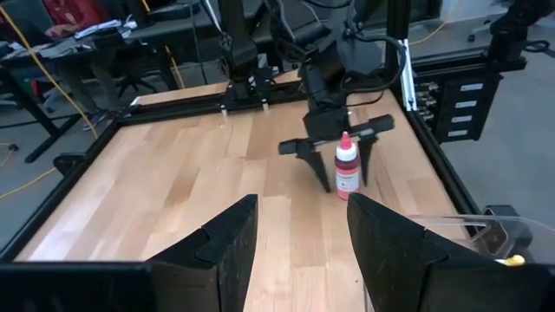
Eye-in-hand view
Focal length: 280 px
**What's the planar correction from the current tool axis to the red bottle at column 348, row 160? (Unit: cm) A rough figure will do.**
8cm right and 8cm down.

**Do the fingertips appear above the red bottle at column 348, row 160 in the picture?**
No.

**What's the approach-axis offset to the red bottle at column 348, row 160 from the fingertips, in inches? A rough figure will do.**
Approximately 11in.

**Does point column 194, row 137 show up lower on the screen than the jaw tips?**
No.

